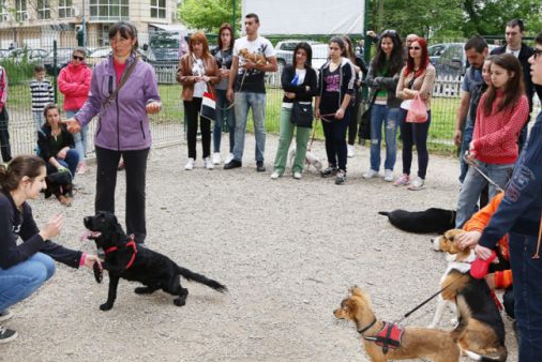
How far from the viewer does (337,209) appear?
7.26m

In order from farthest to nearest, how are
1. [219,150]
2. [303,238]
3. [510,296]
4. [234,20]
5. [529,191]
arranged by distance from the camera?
1. [234,20]
2. [219,150]
3. [303,238]
4. [510,296]
5. [529,191]

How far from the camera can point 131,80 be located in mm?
4858

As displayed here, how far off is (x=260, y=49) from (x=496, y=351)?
19.9ft

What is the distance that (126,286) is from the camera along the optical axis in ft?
15.5

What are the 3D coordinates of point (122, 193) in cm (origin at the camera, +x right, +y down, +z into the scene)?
(-206, 17, 763)

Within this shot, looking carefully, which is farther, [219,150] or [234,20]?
[234,20]

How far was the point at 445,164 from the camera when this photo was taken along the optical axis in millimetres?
10106

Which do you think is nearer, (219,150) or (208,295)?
(208,295)

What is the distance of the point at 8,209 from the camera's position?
3.33 meters

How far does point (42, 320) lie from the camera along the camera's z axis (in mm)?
3959

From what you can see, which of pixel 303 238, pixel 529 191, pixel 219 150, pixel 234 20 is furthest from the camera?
pixel 234 20

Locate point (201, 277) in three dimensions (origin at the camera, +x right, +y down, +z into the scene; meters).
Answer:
(-0.54, 0.76, 4.37)

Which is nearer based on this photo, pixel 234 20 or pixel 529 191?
pixel 529 191

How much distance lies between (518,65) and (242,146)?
498cm

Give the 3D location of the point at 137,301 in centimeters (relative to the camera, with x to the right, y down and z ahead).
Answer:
(-107, 97, 442)

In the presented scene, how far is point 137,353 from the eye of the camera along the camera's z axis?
11.8 ft

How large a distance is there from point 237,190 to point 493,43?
363 inches

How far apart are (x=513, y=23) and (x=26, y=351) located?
20.3ft

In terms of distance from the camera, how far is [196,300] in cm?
448

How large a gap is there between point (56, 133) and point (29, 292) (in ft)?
14.1

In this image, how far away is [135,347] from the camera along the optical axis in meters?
3.67

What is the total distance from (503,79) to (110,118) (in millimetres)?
3437
